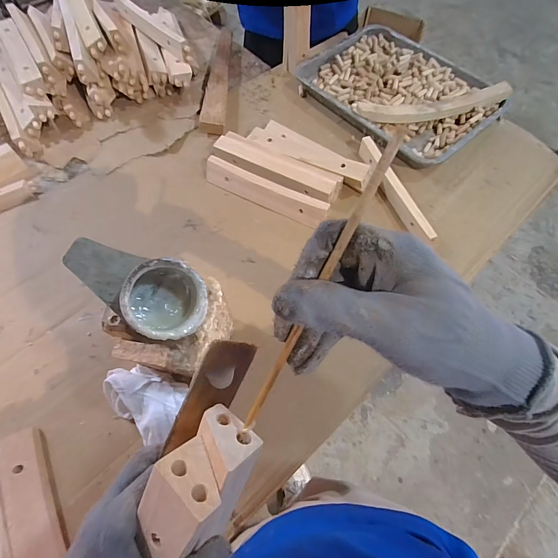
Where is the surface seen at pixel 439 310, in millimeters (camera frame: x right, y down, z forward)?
(70, 14, 144)

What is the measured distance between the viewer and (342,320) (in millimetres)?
152

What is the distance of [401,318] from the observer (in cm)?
14.5

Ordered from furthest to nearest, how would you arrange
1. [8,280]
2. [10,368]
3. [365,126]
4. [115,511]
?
[365,126], [8,280], [10,368], [115,511]

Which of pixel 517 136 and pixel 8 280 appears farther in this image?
pixel 517 136

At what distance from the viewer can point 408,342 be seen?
0.14 meters

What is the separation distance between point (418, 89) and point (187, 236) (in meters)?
0.60

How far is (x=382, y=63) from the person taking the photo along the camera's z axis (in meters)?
0.77

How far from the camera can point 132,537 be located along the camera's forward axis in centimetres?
19.4

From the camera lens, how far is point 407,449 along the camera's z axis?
3.792 feet

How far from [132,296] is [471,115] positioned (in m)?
0.73

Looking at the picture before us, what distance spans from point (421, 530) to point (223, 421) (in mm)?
301

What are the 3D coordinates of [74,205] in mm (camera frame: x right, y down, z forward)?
(-383, -138, 621)

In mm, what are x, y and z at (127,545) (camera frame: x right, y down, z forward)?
(-87, 154, 191)

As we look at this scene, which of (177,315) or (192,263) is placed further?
(192,263)

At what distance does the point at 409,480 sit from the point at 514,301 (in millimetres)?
843

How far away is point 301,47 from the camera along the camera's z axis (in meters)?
0.73

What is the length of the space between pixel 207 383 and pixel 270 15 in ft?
3.47

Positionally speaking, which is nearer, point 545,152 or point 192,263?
point 192,263

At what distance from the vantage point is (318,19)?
83.7 centimetres

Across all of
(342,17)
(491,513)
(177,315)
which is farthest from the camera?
(491,513)

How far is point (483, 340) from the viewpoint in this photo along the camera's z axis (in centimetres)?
15.0

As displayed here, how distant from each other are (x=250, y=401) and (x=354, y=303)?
1.196 ft
